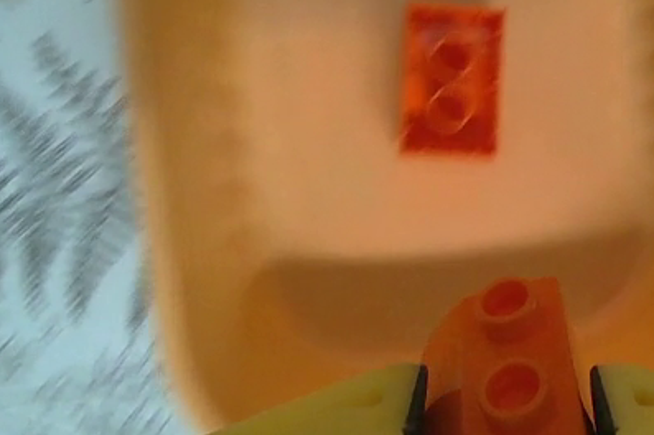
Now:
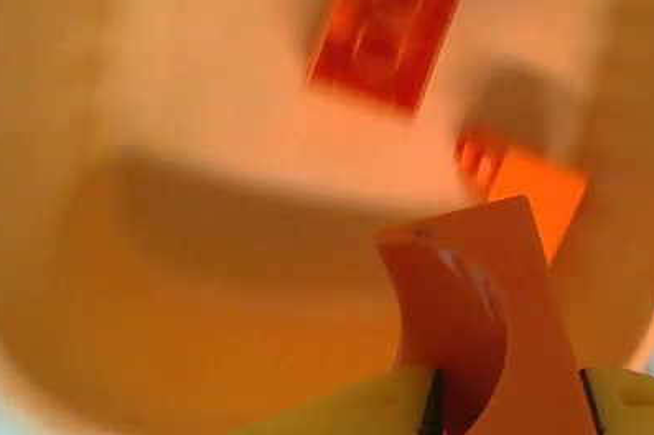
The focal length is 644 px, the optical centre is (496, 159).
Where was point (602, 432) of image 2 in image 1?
on the gripper
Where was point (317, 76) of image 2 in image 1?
[406, 150]
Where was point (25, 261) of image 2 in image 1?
[224, 351]
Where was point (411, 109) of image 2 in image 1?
[490, 151]
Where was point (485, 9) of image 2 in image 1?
[531, 51]
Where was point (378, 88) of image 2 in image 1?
[458, 141]
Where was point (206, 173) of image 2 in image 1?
[344, 258]
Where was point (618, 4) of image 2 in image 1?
[646, 7]
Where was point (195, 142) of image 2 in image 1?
[328, 234]
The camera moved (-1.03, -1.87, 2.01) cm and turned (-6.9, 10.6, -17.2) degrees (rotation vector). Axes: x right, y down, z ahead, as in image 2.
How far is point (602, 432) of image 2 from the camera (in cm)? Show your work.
In image 1: it moves with the camera, so can't triangulate
Estimated depth ≈ 6.9 cm
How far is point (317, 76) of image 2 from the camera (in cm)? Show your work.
In image 1: (406, 150)
Lens distortion: small
Corrected for the turn = (406, 150) rotated by (6.9, -10.6, 17.2) degrees = (299, 24)
Shift in y = 24 - 76 = -52 px
Pixels from centre = 24 - 159 = -135 px
Depth = (focal length · move down - pixels from centre · move ahead) / shift = (644 · (-1.87) - (-135) · 2.01) / (-52) = (-1204.28 - (-271.35)) / (-52) = -932.93 / (-52) = 17.9 cm
